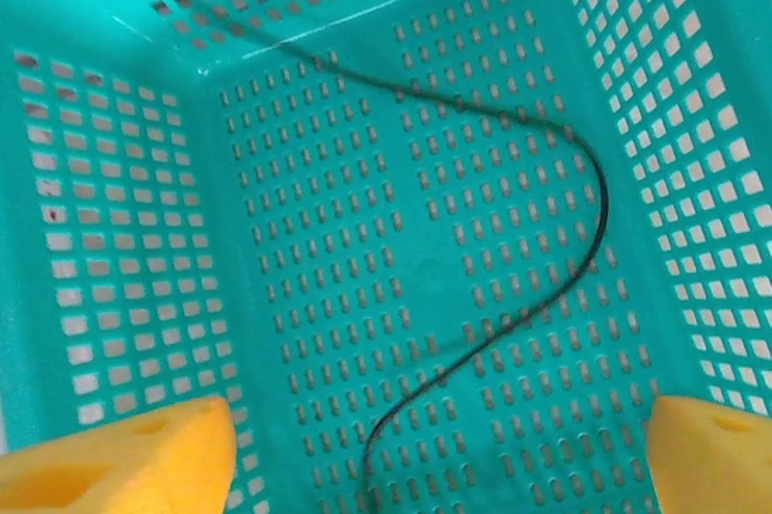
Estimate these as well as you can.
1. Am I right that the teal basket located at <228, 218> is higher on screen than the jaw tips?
Yes.
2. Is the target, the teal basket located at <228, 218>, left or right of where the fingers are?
Left.
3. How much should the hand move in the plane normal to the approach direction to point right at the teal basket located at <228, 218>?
Left 107mm and down 50mm.
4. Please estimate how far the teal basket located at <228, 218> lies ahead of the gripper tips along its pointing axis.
183mm.
